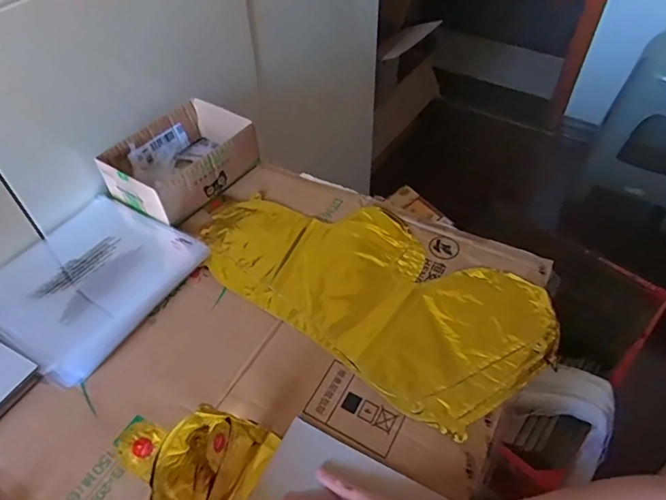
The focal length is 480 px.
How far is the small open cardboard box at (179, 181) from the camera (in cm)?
67.6
